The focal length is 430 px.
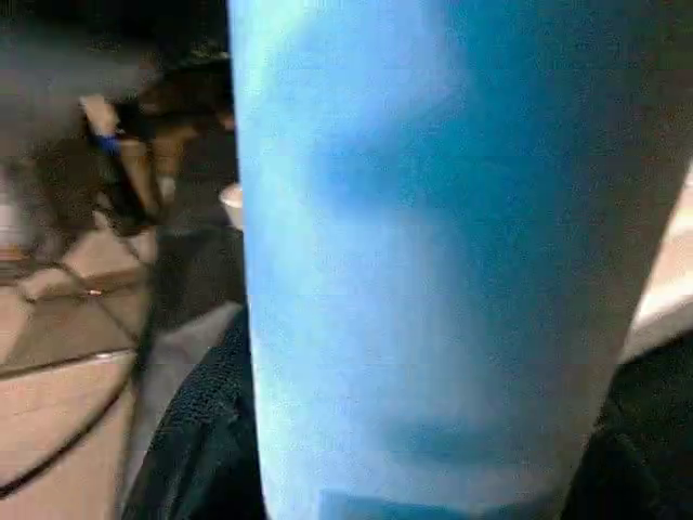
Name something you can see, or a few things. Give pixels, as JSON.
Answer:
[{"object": "leg", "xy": [432, 271]}]

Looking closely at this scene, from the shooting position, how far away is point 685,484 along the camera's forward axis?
205 millimetres

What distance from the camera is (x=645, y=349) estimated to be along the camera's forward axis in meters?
0.275

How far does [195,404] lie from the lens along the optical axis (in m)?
0.064

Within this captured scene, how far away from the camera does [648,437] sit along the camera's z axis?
0.226 meters

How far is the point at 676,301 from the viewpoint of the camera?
277 millimetres

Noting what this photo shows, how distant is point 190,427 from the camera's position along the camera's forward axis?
0.199 feet

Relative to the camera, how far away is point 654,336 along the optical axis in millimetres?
275
